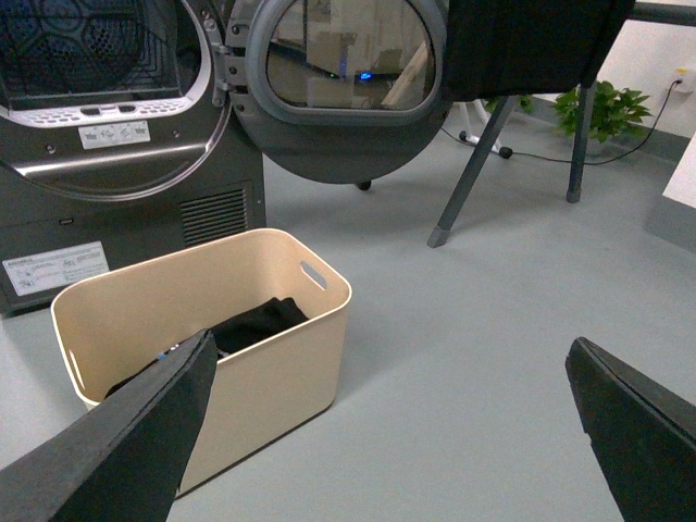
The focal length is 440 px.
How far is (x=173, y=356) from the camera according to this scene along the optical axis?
87 millimetres

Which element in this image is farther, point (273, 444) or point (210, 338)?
point (273, 444)

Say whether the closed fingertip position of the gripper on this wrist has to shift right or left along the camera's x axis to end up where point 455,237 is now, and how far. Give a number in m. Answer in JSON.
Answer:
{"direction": "right", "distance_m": 0.336}

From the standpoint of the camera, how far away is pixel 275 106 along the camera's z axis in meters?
0.885

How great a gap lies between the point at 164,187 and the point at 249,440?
22.45 inches

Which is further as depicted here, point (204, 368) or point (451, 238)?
point (451, 238)

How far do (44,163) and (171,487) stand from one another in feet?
3.113

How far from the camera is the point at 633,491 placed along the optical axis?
8.1 centimetres

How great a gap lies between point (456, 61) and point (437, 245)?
554mm

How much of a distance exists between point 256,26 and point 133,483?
2.994 feet

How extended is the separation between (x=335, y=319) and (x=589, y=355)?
52.8 cm

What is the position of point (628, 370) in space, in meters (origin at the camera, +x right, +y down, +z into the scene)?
(0.056, 0.021, 0.086)

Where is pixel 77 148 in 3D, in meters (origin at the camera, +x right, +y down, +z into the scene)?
(-0.527, -0.232, 0.840)

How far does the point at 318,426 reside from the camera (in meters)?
0.734

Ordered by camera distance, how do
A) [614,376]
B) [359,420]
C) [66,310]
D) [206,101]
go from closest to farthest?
[614,376], [66,310], [359,420], [206,101]

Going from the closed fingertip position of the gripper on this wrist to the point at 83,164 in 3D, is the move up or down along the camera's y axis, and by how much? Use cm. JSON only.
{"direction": "up", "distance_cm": 22.1}

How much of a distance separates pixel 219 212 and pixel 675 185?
1565 millimetres

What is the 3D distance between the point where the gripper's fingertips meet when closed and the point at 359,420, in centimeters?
69.3

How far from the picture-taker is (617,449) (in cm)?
8.5

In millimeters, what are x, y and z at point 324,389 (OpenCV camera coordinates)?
(-37, 196, 695)

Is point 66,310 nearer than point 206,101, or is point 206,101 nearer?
point 66,310

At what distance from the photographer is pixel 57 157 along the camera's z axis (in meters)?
0.829

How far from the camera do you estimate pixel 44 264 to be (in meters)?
0.889

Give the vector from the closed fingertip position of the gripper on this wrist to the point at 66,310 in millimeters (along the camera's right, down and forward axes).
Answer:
(-409, 43, 510)

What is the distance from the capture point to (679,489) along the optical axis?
2.82 inches

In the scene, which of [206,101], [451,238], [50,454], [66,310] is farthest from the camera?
[451,238]

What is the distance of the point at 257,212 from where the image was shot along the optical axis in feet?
3.502
